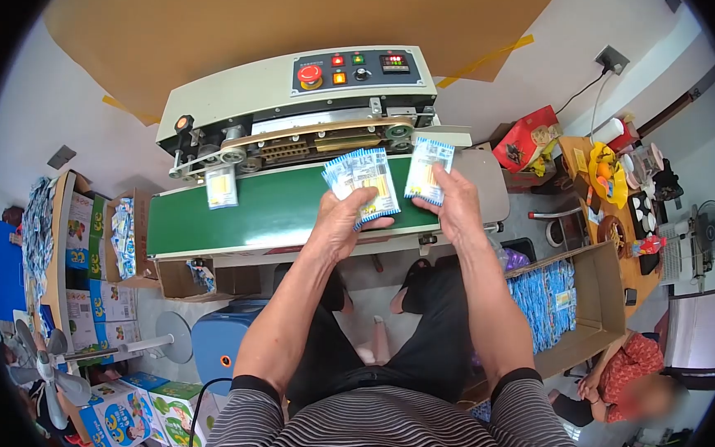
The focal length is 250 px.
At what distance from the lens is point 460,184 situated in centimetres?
36.8

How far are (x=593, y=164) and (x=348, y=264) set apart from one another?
4.600 ft

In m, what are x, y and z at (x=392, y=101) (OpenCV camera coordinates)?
(0.059, -0.212, 0.399)

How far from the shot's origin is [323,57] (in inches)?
15.49

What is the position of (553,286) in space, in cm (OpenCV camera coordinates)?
(70.9, 22.9, 69.2)

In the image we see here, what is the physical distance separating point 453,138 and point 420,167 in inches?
4.56

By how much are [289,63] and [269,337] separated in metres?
0.455

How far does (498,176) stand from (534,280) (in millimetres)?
460

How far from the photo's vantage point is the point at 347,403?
31.5 cm

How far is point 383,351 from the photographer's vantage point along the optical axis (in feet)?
2.229

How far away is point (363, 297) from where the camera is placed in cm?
103.0

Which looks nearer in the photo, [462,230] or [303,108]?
[462,230]

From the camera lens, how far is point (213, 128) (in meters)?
0.392

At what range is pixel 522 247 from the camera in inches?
32.85

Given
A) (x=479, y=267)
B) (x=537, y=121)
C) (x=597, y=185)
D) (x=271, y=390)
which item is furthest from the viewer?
(x=537, y=121)

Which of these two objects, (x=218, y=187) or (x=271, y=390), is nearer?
(x=271, y=390)

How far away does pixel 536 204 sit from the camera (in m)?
1.126

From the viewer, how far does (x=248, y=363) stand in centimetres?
28.3

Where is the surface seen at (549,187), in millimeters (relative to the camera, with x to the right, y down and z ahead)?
(1078, -204, 1117)

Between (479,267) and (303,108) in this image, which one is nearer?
(479,267)

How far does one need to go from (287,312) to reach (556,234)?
1398 millimetres

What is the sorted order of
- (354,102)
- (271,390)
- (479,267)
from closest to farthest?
(271,390) < (479,267) < (354,102)

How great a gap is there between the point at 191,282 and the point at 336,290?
0.593 metres
